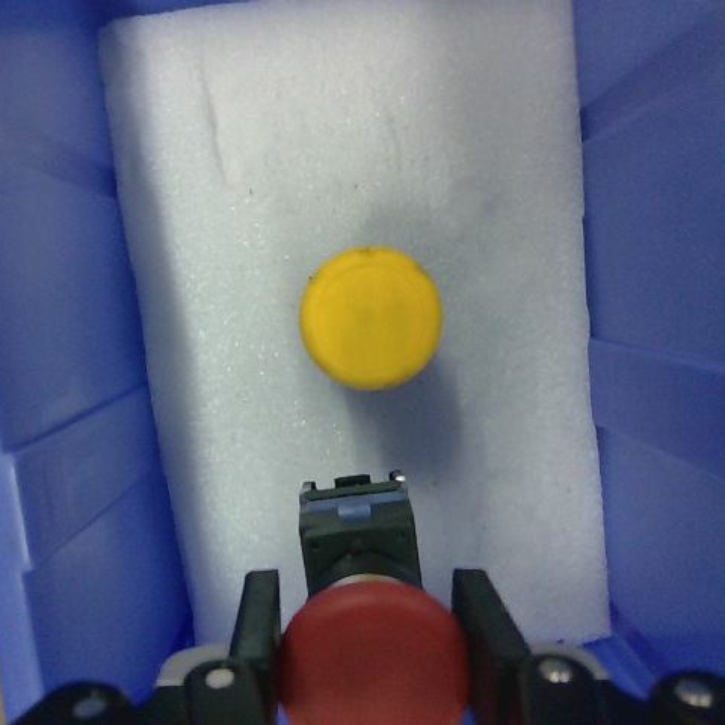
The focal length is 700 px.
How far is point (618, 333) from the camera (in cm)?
23.8
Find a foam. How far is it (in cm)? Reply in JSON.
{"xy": [287, 135], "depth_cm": 26.0}
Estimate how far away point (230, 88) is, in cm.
26.0
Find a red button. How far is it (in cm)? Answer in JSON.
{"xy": [372, 653], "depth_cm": 13.3}
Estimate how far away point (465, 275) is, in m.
0.26
